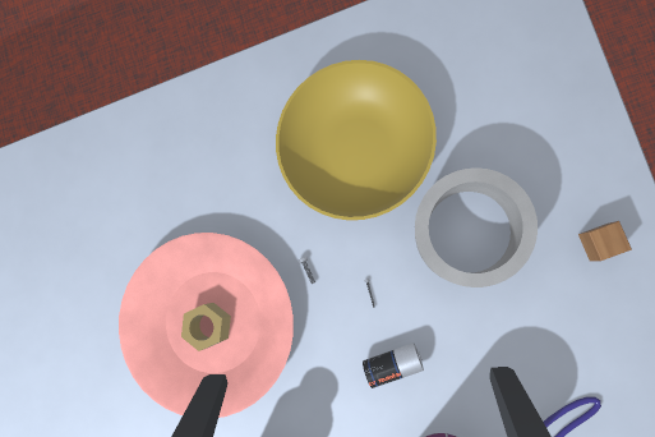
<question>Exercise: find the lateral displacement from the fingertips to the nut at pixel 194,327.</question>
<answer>15.7 centimetres to the left</answer>
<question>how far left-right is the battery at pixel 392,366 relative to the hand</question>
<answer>3.1 centimetres to the right</answer>
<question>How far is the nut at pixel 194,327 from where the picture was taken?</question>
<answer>42.8 centimetres</answer>
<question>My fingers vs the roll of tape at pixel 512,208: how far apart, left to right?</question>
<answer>13.4 centimetres to the right</answer>
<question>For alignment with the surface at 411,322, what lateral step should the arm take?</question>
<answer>5.2 centimetres to the right</answer>
